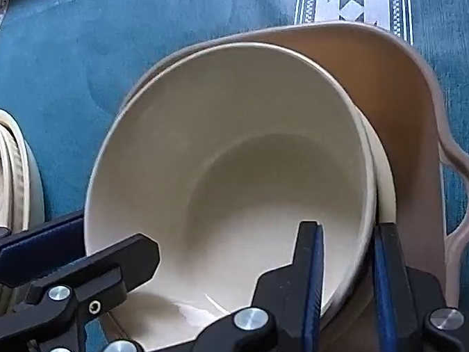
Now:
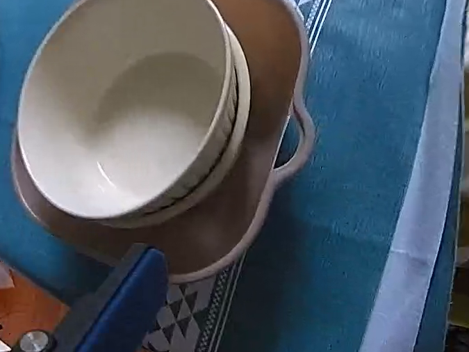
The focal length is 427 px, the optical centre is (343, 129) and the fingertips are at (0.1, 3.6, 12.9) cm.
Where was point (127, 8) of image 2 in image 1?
[191, 94]
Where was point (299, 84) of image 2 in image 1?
[441, 118]
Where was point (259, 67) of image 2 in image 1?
[378, 117]
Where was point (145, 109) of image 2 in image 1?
[243, 215]
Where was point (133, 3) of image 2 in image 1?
[197, 87]
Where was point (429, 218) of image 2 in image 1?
out of view
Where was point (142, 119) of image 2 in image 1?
[242, 227]
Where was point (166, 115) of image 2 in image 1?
[271, 213]
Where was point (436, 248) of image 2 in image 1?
out of view
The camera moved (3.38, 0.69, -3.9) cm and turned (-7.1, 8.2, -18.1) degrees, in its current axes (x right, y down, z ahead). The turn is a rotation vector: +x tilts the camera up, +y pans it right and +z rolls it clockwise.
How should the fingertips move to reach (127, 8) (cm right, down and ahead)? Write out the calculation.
Match in image 1: (191, 94)
Lens distortion: too large to triangulate
Depth by eye ≈ 19.0 cm
Right of the camera ≈ -10.9 cm
Down from the camera ≈ -6.1 cm
From the fingertips = (right, down, depth) - fingertips = (-10.9, -6.1, 19.0) - (0.1, 3.6, 12.9) = (-11.0, -9.7, 6.1) cm
Between the fingers? no
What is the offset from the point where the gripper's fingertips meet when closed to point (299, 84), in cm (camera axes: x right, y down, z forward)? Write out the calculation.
Match in image 1: (441, 118)
Lens distortion: small
Without the rotation = (441, 118) rotated by (7.1, -8.2, 18.1) degrees = (386, 87)
Shift in x = 386 - 299 = 87 px
Pixels from centre = 386 - 343 = 43 px
Depth = (focal length × move right - pixels from centre × move ahead) / shift = (427 × 3.38 - 43 × (-3.9)) / 87 = (1443.26 - (-167.7)) / 87 = 1610.96 / 87 = 18.5 cm
Right of the camera = (x - centre x) × depth / focal length = (299 - 343) × 18.5 / 427 = -1.9 cm
Down from the camera = (y - centre y) × depth / focal length = (84 - 129) × 18.5 / 427 = -1.9 cm
From the fingertips = (right, down, depth) - fingertips = (-1.9, -1.9, 18.5) - (0.1, 3.6, 12.9) = (-2.0, -5.5, 5.6) cm
Between the fingers? no
